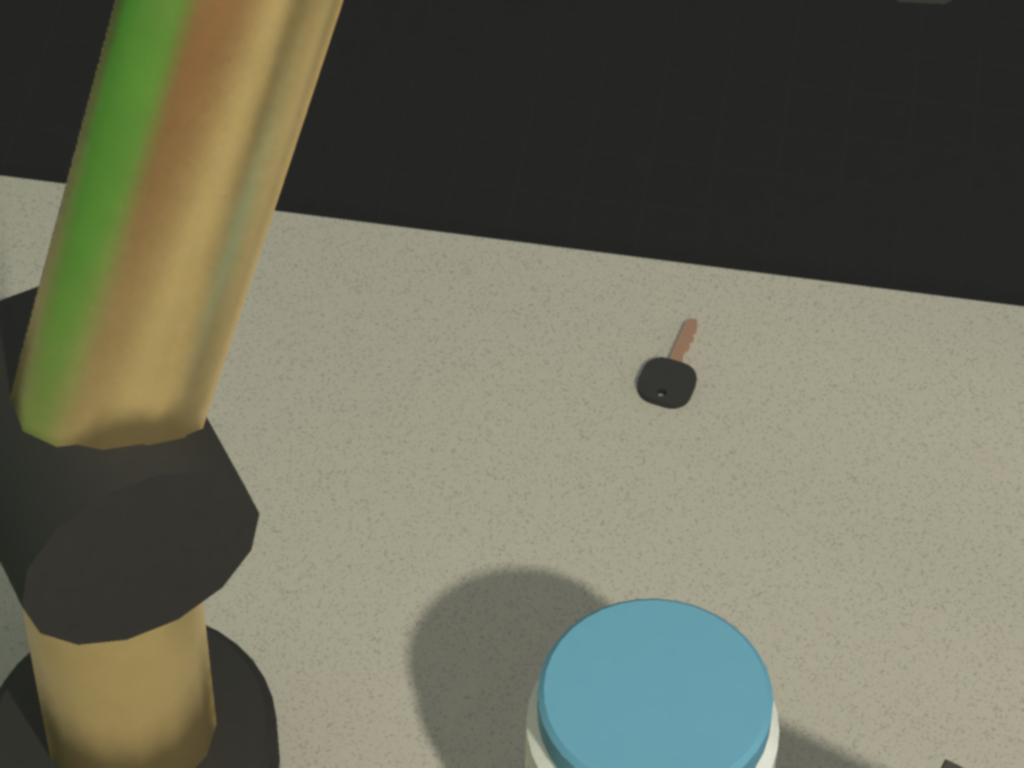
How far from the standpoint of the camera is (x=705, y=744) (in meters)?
1.028

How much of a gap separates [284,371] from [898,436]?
0.835ft

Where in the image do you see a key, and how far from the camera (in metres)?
[670, 374], 1.290 metres

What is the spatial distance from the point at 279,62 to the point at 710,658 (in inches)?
11.24

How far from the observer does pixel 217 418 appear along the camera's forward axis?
127.6cm

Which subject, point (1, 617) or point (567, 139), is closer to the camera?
point (1, 617)

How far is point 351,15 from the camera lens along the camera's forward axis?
2443 millimetres

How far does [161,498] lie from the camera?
0.974 m

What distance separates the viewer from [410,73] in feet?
7.887

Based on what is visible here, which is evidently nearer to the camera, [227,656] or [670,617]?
[670,617]

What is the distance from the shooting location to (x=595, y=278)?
1.327m

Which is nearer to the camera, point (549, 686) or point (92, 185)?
point (92, 185)

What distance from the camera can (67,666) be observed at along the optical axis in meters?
1.062

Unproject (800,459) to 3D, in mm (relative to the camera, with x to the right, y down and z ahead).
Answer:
(117, 31, 1267)

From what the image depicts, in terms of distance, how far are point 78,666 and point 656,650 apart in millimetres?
196

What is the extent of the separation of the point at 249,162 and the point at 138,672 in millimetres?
236

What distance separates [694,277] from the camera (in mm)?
1328

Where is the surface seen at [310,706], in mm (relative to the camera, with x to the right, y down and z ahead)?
(-77, 123, 1189)
